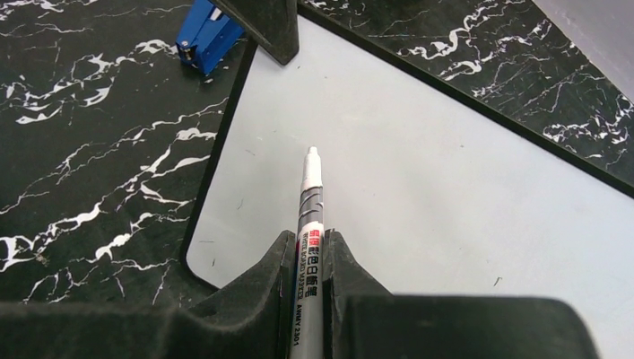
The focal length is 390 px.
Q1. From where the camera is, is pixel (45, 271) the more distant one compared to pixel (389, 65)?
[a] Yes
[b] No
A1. a

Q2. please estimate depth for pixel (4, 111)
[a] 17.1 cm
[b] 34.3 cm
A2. b

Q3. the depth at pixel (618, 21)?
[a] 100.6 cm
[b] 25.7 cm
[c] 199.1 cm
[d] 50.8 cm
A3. d

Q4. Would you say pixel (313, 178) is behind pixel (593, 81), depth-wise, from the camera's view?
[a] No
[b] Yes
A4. a

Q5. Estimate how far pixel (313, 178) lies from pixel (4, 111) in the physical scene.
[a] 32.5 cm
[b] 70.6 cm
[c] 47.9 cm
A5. a

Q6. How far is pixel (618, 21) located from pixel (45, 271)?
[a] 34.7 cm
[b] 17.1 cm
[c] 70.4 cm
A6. c

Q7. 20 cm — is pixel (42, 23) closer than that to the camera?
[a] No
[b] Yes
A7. a

